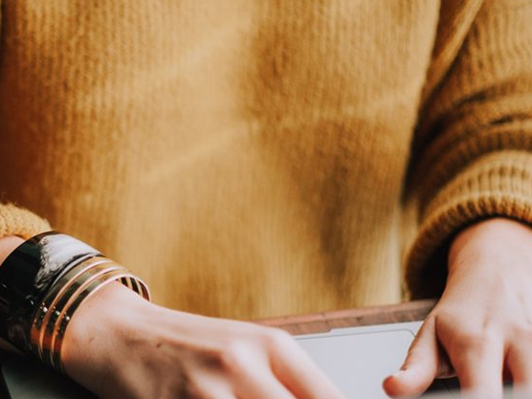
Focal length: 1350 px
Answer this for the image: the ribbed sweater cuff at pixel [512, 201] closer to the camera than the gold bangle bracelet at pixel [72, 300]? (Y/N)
N
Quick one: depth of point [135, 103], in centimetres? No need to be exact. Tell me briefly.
Looks like 89 cm.
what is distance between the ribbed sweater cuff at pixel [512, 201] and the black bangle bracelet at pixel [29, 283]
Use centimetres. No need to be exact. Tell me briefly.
Estimated: 30 cm.
